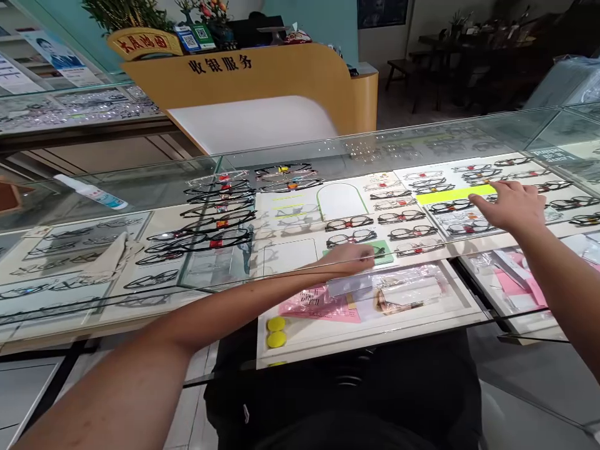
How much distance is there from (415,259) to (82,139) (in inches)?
120.19

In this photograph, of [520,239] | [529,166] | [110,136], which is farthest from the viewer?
[110,136]

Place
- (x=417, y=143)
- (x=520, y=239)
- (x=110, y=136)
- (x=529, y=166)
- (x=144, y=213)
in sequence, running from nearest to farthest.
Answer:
(x=520, y=239)
(x=529, y=166)
(x=417, y=143)
(x=144, y=213)
(x=110, y=136)

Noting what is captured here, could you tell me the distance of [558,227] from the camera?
1.362 ft

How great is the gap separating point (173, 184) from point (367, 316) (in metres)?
1.032

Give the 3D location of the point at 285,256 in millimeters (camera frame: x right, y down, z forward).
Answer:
(-34, 116, 588)

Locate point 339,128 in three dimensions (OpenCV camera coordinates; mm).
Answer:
(314, -994, 1503)

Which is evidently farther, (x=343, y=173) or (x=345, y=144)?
(x=345, y=144)

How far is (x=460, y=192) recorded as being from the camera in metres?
0.559

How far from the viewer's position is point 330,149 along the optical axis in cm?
92.5

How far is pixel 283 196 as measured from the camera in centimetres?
75.9

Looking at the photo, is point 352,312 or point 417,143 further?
point 417,143

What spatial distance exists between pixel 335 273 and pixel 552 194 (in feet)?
2.632

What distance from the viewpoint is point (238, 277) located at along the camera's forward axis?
58.4cm

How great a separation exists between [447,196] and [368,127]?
136.5 cm

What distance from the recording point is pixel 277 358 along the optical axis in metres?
0.447

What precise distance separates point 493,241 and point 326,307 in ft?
1.716

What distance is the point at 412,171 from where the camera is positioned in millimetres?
686

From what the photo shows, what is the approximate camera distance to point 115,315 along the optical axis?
0.642 meters

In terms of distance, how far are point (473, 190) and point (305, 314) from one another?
28.94 inches

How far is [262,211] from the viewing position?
74.5cm

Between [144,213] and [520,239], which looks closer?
[520,239]

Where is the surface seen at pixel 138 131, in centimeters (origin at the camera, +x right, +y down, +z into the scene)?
(-125.6, -101.0, 198.3)
